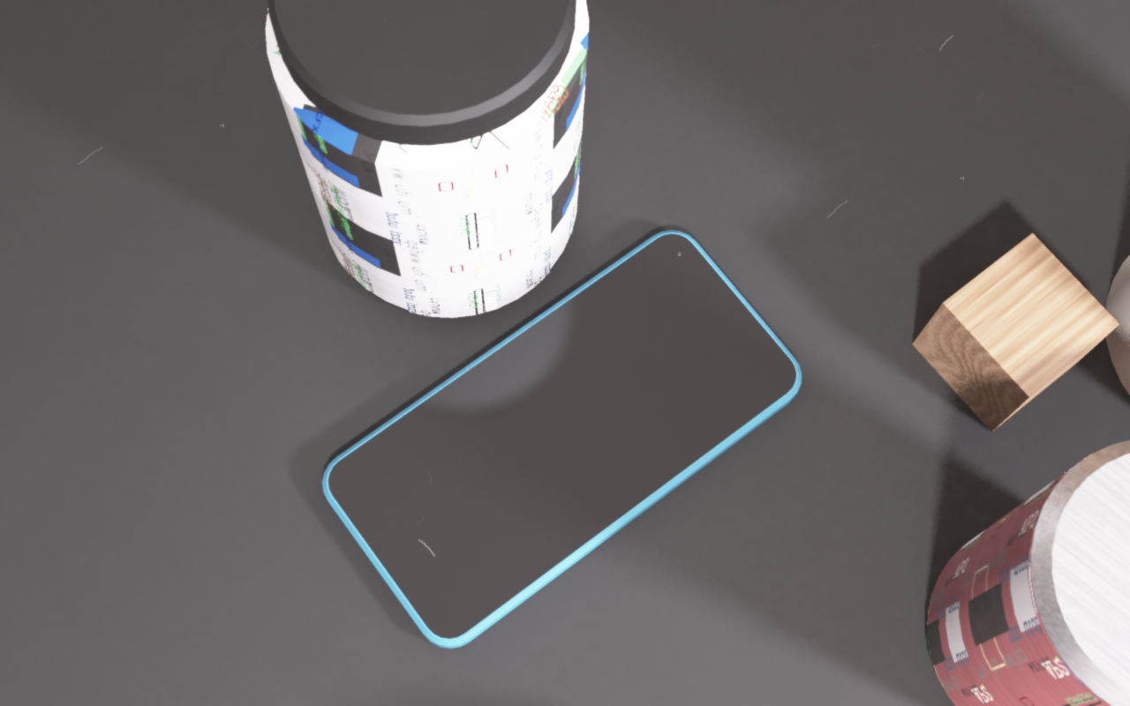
- sensor-to-phone at (560,437) distance (cm): 47.4
- sensor-to-point (219,341) distance (cm): 49.1
- sensor-to-block at (1013,332) distance (cm): 45.5
- sensor-to-point (330,509) distance (cm): 47.3
- sensor-to-point (184,216) distance (cm): 50.5
- sensor-to-point (360,527) distance (cm): 46.3
- deeper of point (472,150) and point (578,290): point (578,290)
